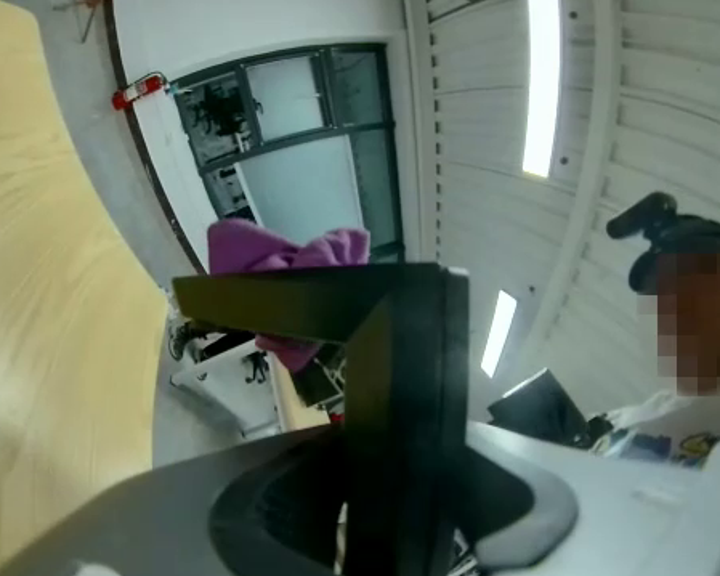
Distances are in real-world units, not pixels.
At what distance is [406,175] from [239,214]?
1.891 metres

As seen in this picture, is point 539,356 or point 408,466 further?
point 539,356

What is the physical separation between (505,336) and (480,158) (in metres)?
1.617

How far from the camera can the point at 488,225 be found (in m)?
2.126

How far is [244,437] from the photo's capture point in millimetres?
1637

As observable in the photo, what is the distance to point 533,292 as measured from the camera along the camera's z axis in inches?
72.55

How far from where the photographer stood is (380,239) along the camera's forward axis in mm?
3243

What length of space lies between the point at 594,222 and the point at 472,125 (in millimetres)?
1340

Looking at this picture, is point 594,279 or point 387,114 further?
point 387,114

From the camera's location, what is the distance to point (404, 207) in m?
3.007

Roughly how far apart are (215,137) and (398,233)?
241.3 centimetres

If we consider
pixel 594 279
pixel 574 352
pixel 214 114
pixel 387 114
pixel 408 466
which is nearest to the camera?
pixel 408 466

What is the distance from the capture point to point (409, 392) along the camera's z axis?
0.065 meters

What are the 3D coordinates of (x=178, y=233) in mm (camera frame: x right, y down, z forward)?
(-1685, -528, 1997)

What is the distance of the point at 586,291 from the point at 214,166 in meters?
3.278

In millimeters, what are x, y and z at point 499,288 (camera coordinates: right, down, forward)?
(1433, -19, 2251)

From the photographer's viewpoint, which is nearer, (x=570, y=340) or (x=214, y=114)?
(x=570, y=340)

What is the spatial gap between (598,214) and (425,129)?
186.3 cm

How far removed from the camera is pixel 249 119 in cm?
195.5

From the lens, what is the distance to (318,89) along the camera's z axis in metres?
2.035

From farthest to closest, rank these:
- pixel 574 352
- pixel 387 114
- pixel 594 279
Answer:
pixel 387 114 > pixel 574 352 > pixel 594 279

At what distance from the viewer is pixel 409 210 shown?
2.929m

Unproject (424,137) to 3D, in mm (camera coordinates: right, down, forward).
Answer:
(644, -1611, 2309)
